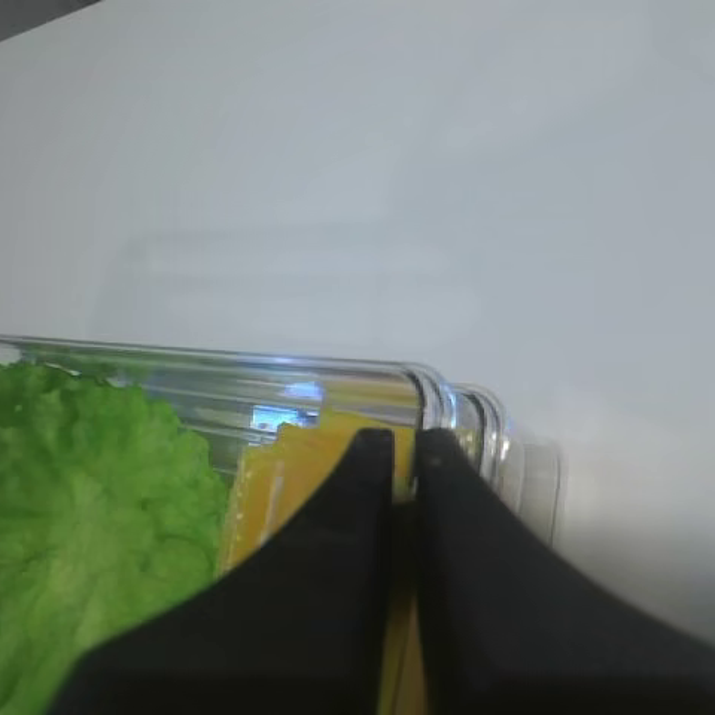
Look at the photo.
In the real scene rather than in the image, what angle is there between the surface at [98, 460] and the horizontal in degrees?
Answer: 5°
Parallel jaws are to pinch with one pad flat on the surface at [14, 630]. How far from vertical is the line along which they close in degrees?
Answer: 33°
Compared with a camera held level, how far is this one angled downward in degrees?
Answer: 50°
